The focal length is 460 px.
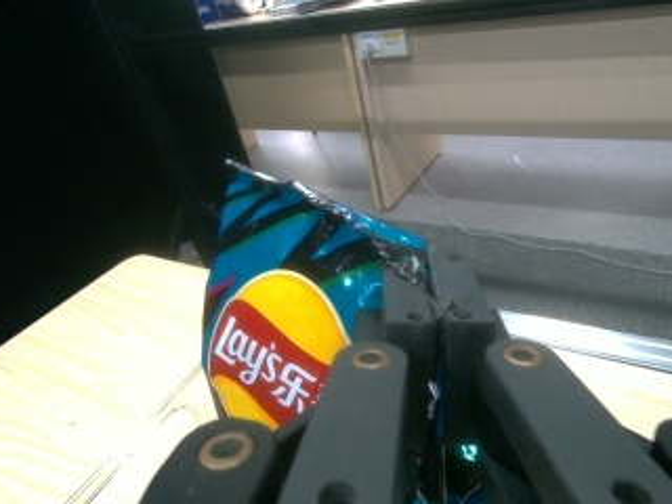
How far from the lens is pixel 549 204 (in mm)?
1569

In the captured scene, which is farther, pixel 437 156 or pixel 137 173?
pixel 437 156

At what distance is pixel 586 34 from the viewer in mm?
1098

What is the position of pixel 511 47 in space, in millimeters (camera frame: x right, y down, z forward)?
(477, -557, 1198)

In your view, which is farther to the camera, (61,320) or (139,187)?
(139,187)

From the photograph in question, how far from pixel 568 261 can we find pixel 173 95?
48.54 inches

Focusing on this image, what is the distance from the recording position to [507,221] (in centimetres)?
154.3

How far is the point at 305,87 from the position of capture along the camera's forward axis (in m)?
1.603

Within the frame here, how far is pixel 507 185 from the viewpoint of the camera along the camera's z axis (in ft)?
5.693

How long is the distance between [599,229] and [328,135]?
1548 millimetres

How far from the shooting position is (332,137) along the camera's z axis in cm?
249.9

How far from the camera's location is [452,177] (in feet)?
6.165

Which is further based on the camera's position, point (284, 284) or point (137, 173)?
point (137, 173)

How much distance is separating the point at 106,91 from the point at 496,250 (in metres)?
1.216

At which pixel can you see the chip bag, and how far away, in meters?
(271, 324), 0.142 meters

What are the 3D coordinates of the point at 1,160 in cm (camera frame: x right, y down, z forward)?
(-76.9, -21.1, 112.4)

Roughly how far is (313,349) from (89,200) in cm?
134.3

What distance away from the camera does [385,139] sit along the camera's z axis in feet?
5.293
